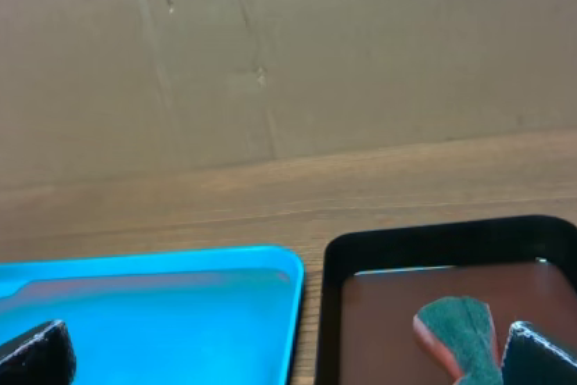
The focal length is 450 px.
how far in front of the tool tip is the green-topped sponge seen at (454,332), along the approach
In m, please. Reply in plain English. For the fingertips to be even with the green-topped sponge seen at (454,332), the arm must advance 0.145 m.
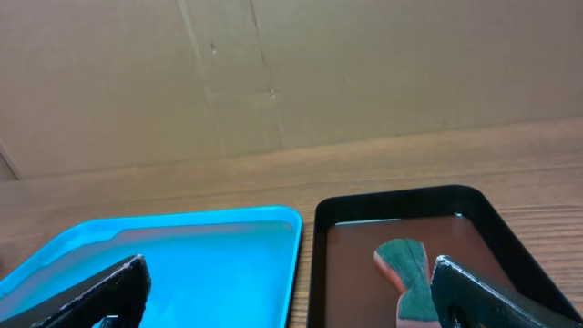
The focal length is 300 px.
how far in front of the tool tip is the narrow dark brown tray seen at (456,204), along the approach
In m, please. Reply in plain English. For the fingertips to be even with the narrow dark brown tray seen at (456,204), the arm must advance 0.226 m.
